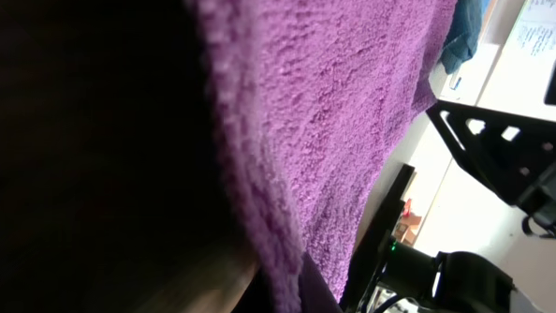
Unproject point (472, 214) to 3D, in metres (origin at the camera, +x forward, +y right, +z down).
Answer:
(3.568, 2.345, 0.694)

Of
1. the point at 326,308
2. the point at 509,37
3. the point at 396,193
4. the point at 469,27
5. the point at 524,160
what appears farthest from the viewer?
the point at 509,37

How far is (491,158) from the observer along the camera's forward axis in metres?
0.217

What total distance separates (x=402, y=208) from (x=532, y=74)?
3.838 m

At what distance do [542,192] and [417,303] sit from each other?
24.2cm

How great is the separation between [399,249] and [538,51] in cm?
392.7

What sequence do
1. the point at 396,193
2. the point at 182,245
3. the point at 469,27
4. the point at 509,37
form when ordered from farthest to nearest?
the point at 509,37 > the point at 396,193 > the point at 469,27 > the point at 182,245

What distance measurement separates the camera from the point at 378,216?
0.430 metres

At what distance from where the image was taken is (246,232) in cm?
9.5

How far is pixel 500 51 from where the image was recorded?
128.44 inches

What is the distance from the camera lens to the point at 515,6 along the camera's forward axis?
10.174 feet

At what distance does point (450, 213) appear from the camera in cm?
368.7

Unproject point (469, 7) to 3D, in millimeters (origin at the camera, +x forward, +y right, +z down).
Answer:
(314, 203, -158)

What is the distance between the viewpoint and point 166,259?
0.077 meters

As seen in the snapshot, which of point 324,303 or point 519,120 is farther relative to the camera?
point 519,120

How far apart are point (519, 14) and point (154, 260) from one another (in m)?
4.259

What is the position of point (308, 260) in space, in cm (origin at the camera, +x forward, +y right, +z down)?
(8.4, 0.9, 2.9)

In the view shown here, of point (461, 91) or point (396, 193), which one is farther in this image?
point (461, 91)

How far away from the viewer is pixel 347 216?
202 millimetres

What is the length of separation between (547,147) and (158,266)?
253mm

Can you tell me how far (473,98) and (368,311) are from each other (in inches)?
152.70

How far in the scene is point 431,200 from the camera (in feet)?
12.344

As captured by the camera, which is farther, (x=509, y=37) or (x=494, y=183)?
(x=509, y=37)
